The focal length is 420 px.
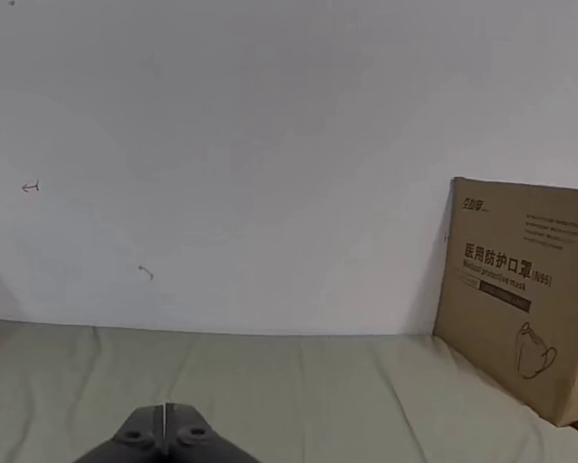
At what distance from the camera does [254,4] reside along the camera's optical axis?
3.539 ft

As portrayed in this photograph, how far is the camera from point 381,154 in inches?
48.58

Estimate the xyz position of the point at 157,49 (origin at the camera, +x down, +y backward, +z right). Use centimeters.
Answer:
(-49.6, -102.4, -33.0)

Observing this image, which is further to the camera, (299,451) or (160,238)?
(160,238)

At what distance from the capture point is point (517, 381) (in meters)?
0.95

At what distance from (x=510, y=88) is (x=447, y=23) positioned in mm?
320

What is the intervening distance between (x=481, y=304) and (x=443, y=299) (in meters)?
0.20

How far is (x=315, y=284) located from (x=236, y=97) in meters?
0.57

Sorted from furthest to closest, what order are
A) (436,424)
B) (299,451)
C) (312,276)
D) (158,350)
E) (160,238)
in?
(312,276) > (160,238) > (158,350) > (436,424) > (299,451)

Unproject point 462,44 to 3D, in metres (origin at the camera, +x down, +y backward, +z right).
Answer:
(-0.598, -1.269, 0.607)

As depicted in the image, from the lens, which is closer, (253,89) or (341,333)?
(253,89)

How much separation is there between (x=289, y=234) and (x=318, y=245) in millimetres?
96

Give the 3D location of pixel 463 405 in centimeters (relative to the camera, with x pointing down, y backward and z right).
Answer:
(37.5, -86.9, 41.2)

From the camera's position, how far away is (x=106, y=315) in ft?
3.54

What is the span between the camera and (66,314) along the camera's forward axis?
1.05 meters

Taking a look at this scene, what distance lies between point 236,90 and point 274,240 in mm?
424

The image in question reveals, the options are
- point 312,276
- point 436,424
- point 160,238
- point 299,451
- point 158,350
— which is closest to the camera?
point 299,451

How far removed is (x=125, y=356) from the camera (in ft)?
2.97

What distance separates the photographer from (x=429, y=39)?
1.24 metres

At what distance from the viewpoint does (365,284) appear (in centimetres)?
127.4

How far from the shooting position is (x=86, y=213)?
1.03 meters

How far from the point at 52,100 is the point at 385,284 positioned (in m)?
1.10

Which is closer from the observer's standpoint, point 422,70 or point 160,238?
point 160,238
